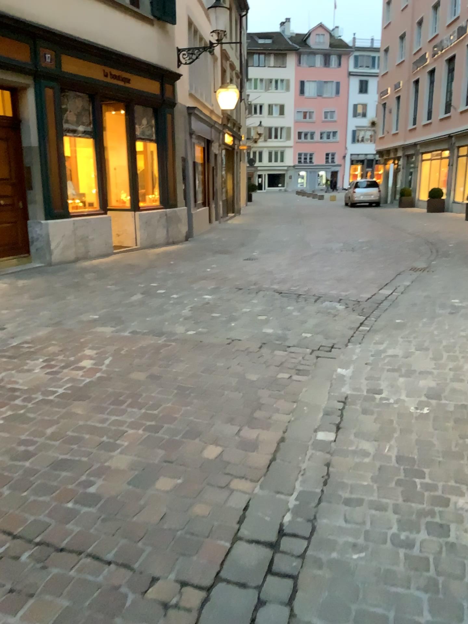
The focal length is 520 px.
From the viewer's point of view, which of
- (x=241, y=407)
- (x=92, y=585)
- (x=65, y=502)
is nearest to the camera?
(x=92, y=585)

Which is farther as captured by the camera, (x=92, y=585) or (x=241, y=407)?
(x=241, y=407)

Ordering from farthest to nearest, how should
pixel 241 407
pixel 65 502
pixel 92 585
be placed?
pixel 241 407 > pixel 65 502 > pixel 92 585

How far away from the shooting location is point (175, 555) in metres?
1.81

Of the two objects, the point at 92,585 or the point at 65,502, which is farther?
the point at 65,502

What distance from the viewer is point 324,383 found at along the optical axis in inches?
136

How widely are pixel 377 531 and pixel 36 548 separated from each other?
123cm

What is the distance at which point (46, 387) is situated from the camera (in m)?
3.28

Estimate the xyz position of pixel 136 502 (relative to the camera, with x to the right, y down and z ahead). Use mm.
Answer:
(-390, 797, 2102)

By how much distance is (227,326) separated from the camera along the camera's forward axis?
15.3ft

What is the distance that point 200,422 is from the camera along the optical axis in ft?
9.28

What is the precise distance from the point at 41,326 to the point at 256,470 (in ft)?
9.85

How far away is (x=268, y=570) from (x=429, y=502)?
2.52ft

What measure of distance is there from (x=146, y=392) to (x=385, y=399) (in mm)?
1458

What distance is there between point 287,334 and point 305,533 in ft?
8.75

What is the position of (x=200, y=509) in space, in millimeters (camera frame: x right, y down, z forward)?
(-132, 813, 2068)

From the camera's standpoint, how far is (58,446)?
2539mm

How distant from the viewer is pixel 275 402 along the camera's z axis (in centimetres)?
311

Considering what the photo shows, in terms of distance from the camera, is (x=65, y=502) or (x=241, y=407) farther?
(x=241, y=407)

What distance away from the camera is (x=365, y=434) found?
2.71 m

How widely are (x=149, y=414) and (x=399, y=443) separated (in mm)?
1342

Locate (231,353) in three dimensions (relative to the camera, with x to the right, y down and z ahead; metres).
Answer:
(-0.01, 0.37, 3.96)

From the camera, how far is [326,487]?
2.23 metres
